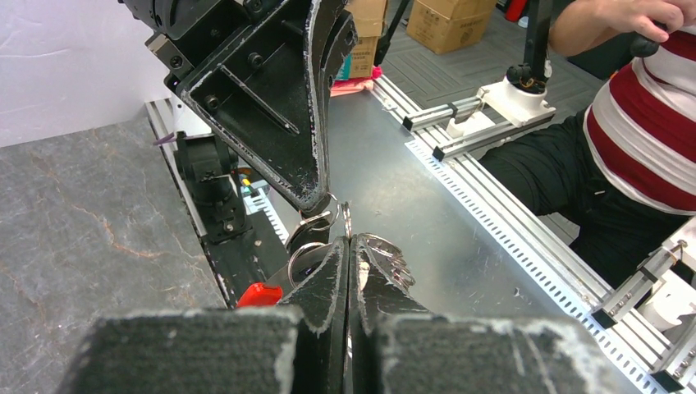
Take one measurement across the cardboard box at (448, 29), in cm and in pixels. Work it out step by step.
Actual size ≈ 66.7 cm
Opposite edges: (408, 25), (483, 33)
Apparent size = √((483 − 408)² + (33 − 25)²) = 75 px
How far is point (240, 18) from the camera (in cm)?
17.0
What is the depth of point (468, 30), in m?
2.930
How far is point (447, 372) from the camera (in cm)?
3.0
